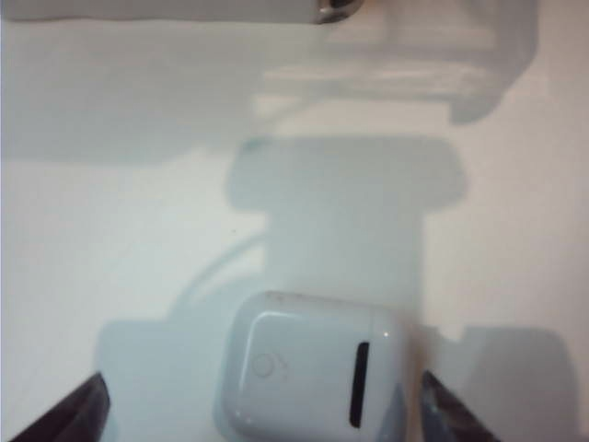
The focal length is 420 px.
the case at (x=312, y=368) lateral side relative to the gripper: right
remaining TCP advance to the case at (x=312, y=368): 15 millimetres
